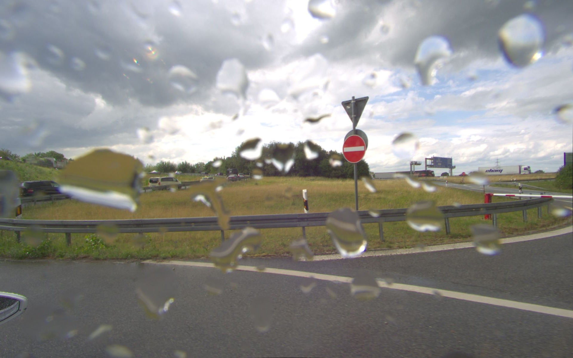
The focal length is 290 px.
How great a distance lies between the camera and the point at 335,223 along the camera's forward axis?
7.13 meters

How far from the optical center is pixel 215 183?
4967 cm

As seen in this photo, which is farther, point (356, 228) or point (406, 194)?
point (406, 194)

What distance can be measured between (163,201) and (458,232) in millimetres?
24462

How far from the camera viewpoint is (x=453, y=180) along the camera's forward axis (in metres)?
79.6

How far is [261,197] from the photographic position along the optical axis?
3126 cm

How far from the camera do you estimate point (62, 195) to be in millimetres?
24383

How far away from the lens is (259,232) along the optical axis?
1040 cm

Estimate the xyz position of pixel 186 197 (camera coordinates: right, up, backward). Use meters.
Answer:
(-10.33, -1.32, -30.16)

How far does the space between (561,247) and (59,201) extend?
1138 inches

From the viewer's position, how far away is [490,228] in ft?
28.6

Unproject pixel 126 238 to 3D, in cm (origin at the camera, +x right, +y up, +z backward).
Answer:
(-527, -172, -967)

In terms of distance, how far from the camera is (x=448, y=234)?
7.84m

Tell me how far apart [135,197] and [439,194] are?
2867 cm

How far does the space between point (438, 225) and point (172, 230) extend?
8.52 m

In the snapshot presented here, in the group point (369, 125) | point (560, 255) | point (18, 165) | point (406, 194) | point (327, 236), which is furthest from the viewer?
point (18, 165)

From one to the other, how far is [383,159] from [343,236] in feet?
7.98

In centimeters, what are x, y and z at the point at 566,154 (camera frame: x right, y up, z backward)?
(6292, 658, -6581)

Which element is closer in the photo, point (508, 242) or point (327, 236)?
point (508, 242)

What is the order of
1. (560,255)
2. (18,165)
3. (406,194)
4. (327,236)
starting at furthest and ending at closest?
(18,165) > (406,194) > (327,236) > (560,255)

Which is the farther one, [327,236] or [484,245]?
[327,236]

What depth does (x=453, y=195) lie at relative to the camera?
25854 mm

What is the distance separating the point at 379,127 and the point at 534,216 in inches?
354
